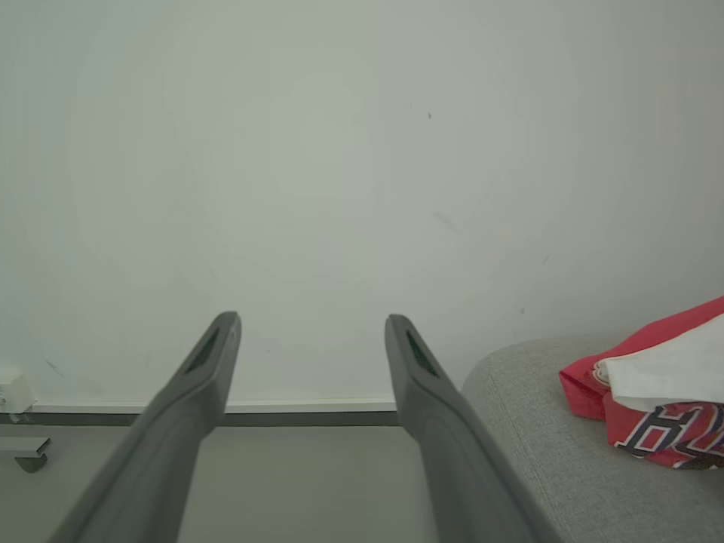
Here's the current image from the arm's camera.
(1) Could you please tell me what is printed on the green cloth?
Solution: The cloth is red and white, with partly visible lettering.
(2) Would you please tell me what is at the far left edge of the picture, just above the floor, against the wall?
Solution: It is a small white box-like fixture that looks like an electrical outlet.
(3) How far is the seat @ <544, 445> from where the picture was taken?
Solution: 0.305 meters
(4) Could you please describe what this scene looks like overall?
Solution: Two grey gripper fingers reach into the view in front of a plain, pale wall with a few small marks on it. A grey upholstered piece of furniture with some fabric on it stands at the right, and a smooth grey floor runs along the bottom of the wall.
